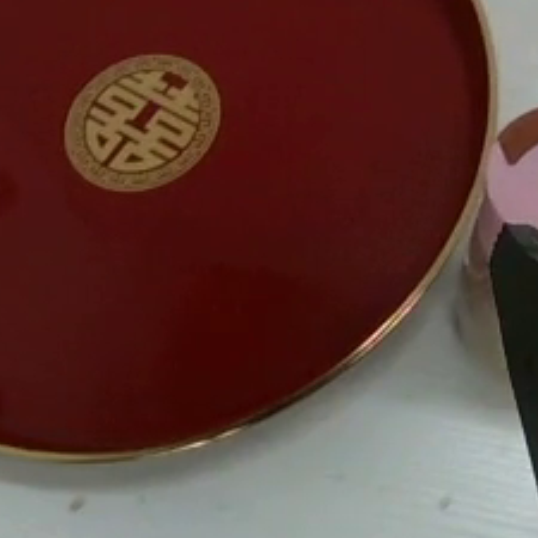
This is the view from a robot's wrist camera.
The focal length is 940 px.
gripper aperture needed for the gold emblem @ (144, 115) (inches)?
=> I'd say 2.7 in.
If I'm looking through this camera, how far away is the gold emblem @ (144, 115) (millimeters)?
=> Roughly 416 mm.
